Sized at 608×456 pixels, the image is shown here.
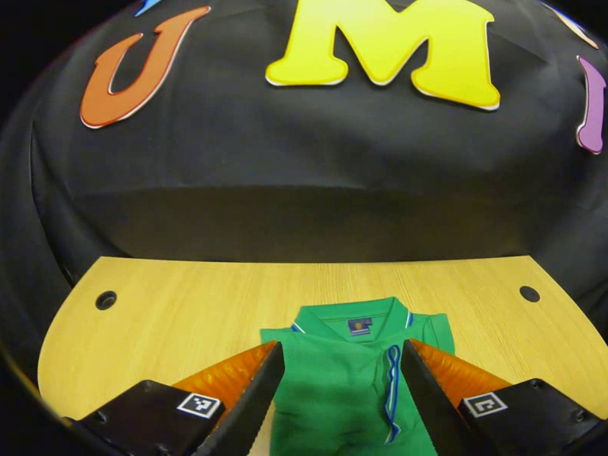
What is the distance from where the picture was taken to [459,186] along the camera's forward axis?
1.127 feet

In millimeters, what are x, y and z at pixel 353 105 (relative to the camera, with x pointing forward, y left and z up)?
(302, -61, 199)

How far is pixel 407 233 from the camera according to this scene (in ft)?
1.323

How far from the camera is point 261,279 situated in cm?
40.6

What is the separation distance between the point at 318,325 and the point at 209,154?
324 mm

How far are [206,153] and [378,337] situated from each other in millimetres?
384

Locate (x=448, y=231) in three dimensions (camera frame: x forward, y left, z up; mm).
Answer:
(393, -265, -4)

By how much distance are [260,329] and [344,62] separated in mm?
428

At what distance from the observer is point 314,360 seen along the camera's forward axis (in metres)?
0.229

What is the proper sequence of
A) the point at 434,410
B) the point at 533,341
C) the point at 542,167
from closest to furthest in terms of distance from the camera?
1. the point at 434,410
2. the point at 533,341
3. the point at 542,167

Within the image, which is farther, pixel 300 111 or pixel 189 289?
pixel 189 289

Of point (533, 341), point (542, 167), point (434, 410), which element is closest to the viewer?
point (434, 410)

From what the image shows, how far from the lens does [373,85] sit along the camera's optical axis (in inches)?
11.17

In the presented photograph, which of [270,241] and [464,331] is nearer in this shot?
[464,331]

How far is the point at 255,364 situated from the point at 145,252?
47.1 centimetres

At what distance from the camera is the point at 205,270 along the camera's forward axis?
43.1 cm

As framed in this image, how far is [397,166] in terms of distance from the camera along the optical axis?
13.40 inches

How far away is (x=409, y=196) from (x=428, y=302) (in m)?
0.194

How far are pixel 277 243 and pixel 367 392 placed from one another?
30.8 centimetres

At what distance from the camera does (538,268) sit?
0.363m

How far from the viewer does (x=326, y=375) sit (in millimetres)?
209

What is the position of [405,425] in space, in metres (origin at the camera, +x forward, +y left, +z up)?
(0.138, -0.082, -0.207)

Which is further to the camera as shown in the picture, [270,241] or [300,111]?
[270,241]
